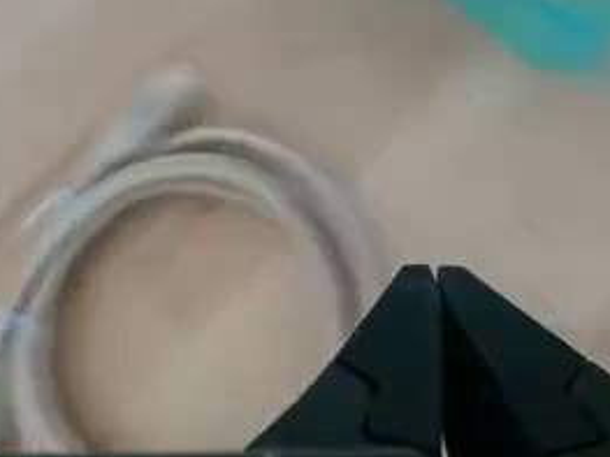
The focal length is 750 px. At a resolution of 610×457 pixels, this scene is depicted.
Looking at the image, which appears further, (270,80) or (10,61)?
(10,61)

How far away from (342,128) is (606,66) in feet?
0.320

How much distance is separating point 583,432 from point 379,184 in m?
0.210

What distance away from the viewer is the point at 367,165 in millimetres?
271

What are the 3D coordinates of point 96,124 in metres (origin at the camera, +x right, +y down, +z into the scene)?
(-0.083, -0.042, 0.304)

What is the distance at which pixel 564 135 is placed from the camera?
0.254 metres

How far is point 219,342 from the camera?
27.3 cm

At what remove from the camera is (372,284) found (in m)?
0.252

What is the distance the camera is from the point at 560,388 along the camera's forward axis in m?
0.069

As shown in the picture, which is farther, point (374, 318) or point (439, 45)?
point (439, 45)

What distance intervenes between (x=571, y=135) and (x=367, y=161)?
0.238 ft

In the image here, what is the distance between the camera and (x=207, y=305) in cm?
27.7

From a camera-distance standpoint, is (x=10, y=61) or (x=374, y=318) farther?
(x=10, y=61)

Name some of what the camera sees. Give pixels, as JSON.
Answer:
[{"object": "coiled beige cable", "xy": [158, 281]}]

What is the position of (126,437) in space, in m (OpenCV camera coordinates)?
(-0.062, 0.073, 0.276)

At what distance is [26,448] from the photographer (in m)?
0.269

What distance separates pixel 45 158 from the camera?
1.008 ft

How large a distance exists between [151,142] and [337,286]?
3.49 inches
